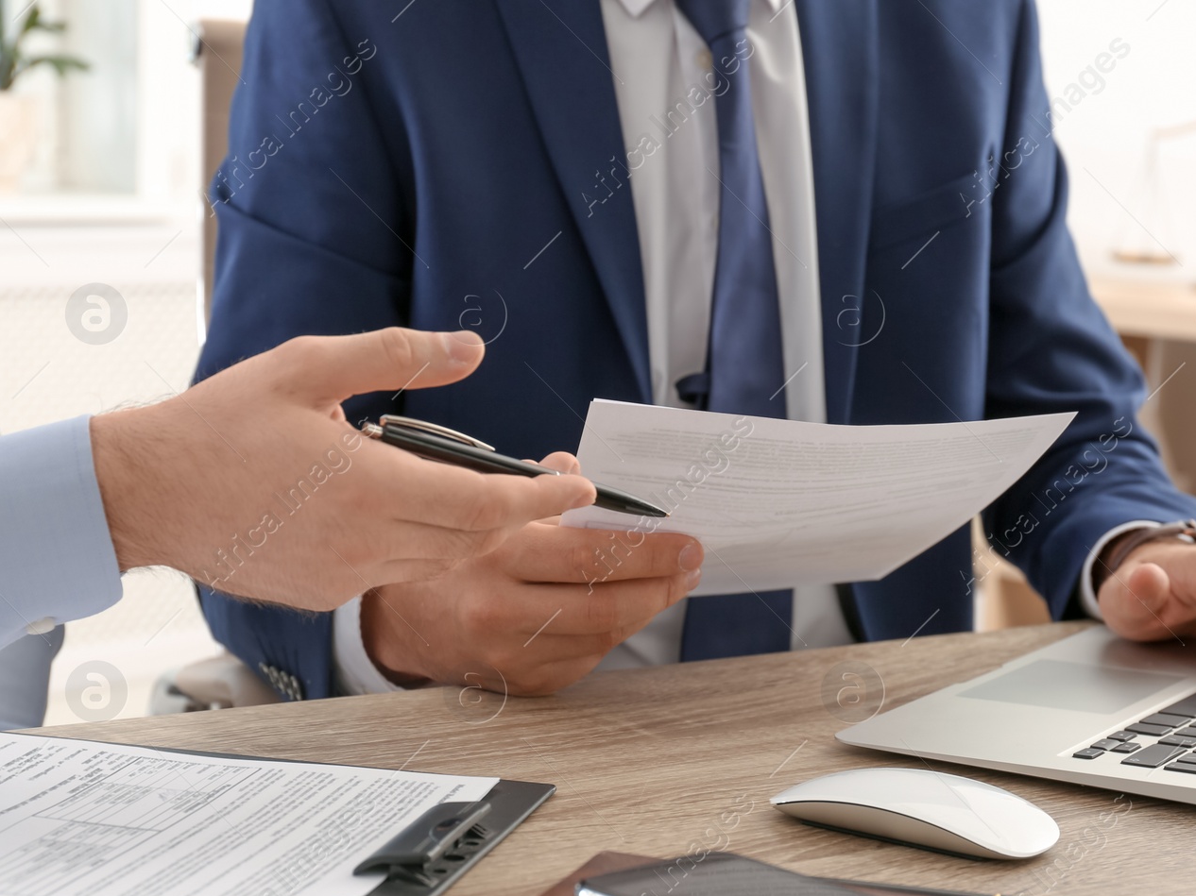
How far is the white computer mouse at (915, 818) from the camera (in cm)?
66.4
